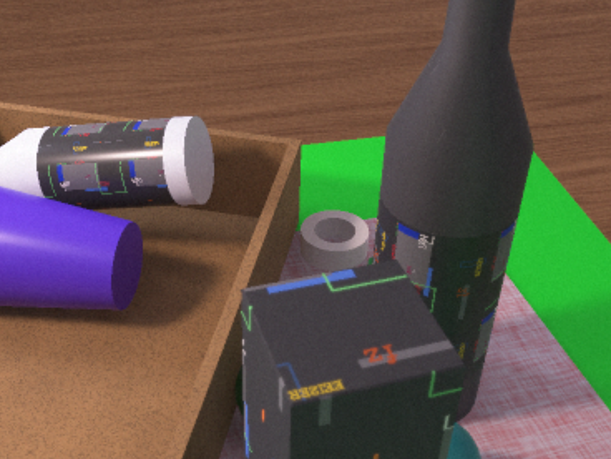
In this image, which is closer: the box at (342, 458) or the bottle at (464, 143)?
It's the box.

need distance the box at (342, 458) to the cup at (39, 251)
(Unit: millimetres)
I'd say 312 mm.

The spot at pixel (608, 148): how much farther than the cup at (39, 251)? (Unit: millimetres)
It's 2090 mm deeper.

